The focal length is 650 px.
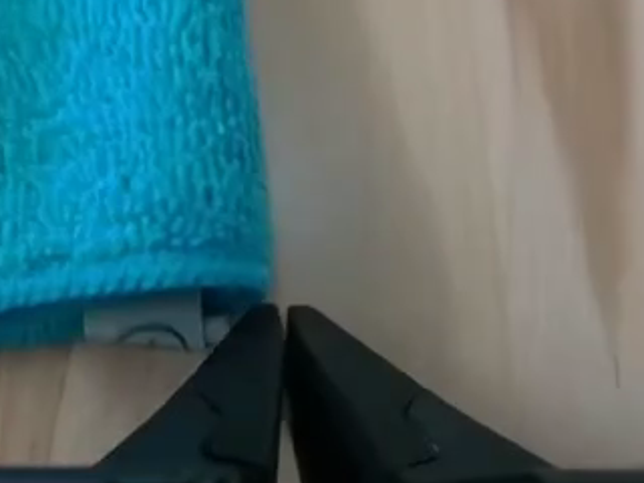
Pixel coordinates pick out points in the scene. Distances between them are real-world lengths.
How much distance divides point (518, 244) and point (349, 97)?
0.117ft

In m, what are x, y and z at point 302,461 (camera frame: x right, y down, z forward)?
(-0.003, 0.031, 0.092)

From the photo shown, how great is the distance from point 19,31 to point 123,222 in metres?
0.042

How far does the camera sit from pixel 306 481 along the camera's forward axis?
0.294ft

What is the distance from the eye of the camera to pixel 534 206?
107 millimetres

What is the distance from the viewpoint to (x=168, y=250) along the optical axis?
9.2 cm

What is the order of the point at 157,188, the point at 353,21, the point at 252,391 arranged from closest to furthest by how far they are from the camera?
the point at 252,391 < the point at 157,188 < the point at 353,21

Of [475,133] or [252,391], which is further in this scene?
[475,133]

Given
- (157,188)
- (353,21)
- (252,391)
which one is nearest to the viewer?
(252,391)

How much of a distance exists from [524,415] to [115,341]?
61 mm

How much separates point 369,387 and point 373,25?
0.067 meters

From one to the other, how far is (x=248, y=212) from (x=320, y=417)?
0.102 feet

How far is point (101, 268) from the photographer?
0.302 feet

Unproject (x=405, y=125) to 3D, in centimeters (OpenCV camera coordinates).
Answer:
(1.3, -1.9, 10.9)

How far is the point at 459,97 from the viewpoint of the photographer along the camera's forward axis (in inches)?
4.37

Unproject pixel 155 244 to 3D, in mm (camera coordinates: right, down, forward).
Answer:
(-24, 0, 92)

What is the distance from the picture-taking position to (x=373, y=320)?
10.1cm

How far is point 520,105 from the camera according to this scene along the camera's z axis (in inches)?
4.38

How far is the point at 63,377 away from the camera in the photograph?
98mm

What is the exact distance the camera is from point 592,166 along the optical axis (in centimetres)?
10.9

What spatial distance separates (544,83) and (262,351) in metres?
0.066
